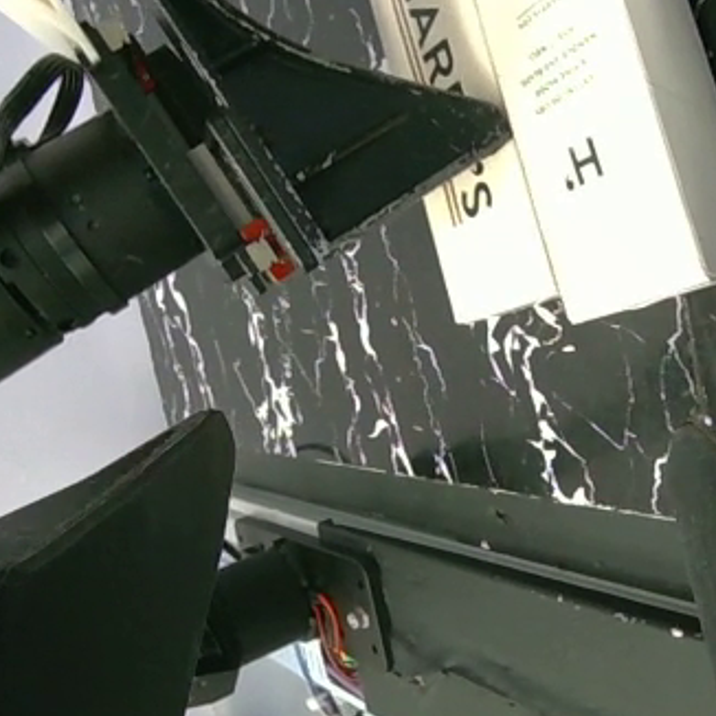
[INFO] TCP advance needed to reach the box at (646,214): 0.100 m.
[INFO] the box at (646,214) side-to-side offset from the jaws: Right by 0.057 m.
